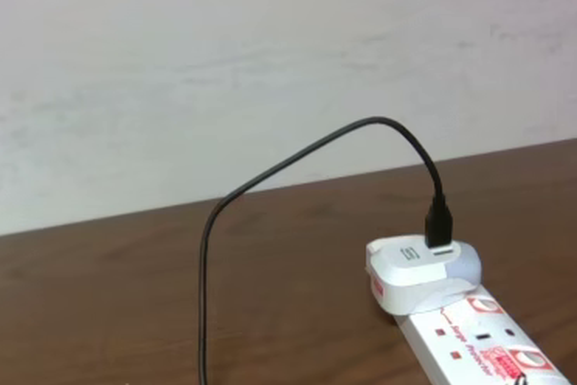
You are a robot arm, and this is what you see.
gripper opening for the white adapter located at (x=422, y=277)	3 inches
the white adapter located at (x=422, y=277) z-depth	13 inches
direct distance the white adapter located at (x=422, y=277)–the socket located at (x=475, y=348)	2 inches
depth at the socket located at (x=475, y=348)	12 inches
